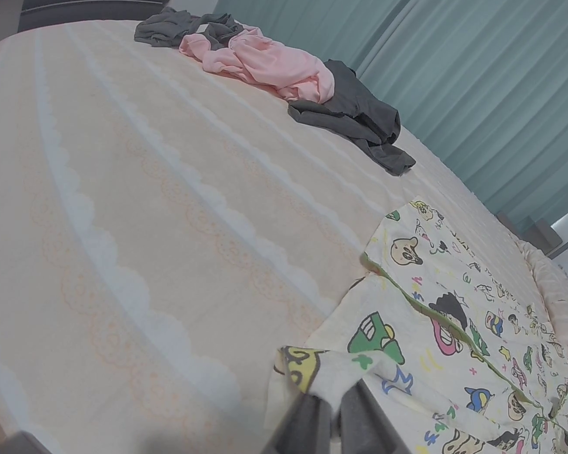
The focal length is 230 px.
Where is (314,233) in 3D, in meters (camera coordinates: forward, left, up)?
(0.174, -0.023, -0.005)

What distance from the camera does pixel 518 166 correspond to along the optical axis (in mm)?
940

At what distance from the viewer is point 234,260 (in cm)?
13.1

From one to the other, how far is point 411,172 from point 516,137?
1.286m

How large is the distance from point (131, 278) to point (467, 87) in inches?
66.12

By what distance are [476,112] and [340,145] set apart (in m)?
1.371

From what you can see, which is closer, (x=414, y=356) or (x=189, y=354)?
(x=189, y=354)

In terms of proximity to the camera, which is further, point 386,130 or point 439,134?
point 439,134

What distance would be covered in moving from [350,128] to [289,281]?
33.1 cm

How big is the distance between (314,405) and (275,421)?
3.4cm

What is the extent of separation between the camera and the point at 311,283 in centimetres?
14.0

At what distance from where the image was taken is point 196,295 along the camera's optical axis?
0.108 metres

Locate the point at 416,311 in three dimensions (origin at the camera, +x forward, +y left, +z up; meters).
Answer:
(0.146, -0.101, -0.065)

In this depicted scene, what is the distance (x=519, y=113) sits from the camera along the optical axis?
823 millimetres

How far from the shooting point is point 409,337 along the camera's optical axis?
0.425 feet

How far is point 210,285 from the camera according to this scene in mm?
115

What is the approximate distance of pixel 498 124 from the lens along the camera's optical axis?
0.937m

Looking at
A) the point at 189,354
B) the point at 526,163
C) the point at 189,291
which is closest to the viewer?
the point at 189,354

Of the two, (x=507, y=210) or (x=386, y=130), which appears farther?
(x=507, y=210)

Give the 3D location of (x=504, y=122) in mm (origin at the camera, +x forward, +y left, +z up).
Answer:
(906, -1281, 705)

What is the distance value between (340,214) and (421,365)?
0.473ft

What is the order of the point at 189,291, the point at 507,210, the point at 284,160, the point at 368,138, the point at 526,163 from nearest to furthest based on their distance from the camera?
1. the point at 189,291
2. the point at 284,160
3. the point at 368,138
4. the point at 526,163
5. the point at 507,210

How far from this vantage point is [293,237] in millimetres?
162
